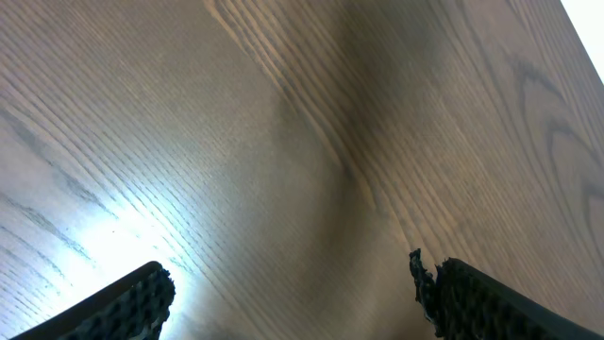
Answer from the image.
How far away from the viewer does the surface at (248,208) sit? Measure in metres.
0.306 m.

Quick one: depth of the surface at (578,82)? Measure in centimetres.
39.2 cm.

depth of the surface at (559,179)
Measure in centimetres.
40.1 cm.

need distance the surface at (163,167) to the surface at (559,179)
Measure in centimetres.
48.2 cm.

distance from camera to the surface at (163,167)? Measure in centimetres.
28.3 cm.

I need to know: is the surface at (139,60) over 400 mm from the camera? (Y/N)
N.

